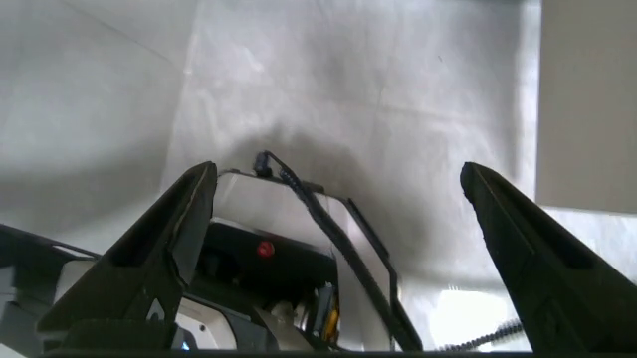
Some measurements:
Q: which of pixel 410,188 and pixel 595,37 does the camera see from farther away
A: pixel 410,188
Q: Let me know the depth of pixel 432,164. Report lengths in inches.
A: 29.2 in
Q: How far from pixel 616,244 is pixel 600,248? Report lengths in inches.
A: 1.1 in
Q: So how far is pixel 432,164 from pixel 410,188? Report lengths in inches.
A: 2.9 in
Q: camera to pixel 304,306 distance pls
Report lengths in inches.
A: 22.0 in
